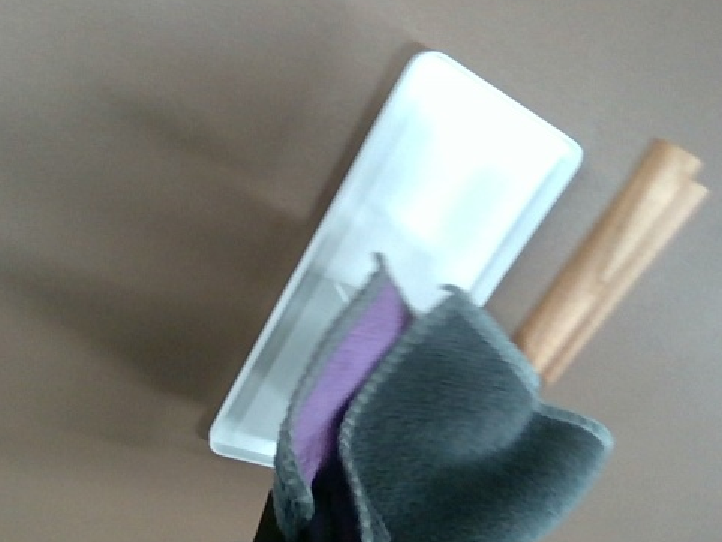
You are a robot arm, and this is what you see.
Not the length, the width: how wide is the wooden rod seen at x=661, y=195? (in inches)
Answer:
0.8 in.
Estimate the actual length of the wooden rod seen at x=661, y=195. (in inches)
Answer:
3.1 in.
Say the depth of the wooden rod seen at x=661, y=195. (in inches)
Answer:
6.7 in.
